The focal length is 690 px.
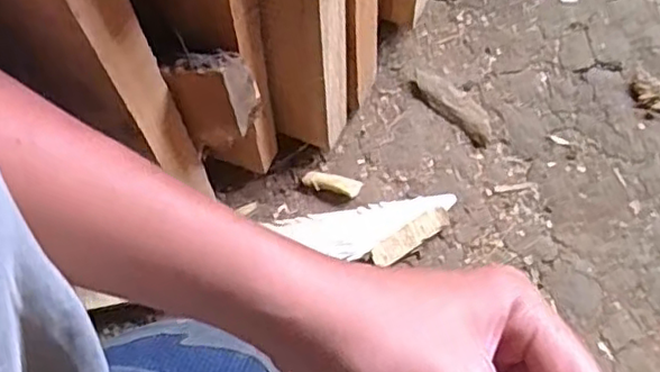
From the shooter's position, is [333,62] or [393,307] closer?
[393,307]

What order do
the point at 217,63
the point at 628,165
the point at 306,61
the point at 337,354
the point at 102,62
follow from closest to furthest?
the point at 337,354 → the point at 102,62 → the point at 217,63 → the point at 306,61 → the point at 628,165

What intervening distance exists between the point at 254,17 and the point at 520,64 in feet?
0.885

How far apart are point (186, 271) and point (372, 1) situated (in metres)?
0.291

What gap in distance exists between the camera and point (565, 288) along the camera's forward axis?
0.518 meters

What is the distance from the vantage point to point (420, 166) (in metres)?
0.554

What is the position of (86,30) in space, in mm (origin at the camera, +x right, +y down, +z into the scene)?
(-110, -70, 312)

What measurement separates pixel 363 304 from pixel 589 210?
35.0 centimetres

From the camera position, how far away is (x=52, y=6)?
300 millimetres

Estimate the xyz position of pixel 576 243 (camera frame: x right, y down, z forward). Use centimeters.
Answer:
(19.0, 4.4, 53.2)

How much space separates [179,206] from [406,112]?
34.4 cm

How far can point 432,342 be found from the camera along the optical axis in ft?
0.777

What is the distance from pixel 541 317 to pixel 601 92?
0.356 metres

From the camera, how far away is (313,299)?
249 mm

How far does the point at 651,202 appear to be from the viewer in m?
0.537

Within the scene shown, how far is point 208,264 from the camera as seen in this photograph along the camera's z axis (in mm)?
252

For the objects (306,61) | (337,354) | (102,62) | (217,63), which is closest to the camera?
(337,354)

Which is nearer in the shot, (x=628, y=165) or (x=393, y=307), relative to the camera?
(x=393, y=307)

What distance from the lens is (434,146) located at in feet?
1.833

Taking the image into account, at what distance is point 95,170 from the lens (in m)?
0.258

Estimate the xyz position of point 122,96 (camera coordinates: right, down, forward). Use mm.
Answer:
(-107, -47, 358)

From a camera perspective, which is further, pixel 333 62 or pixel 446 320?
pixel 333 62

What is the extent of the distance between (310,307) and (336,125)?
0.301m
